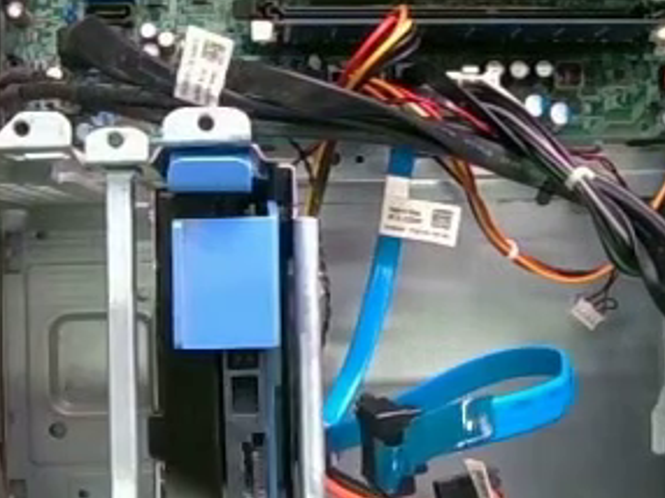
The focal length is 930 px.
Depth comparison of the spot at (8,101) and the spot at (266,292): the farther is the spot at (8,101).
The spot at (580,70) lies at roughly 12.9 inches from the camera.
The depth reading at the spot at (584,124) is 13.2 inches.
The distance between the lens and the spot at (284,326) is 7.7 inches.
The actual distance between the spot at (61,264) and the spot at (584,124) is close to 7.7 inches.
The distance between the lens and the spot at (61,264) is 13.0 inches.
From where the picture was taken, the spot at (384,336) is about 13.5 inches away.
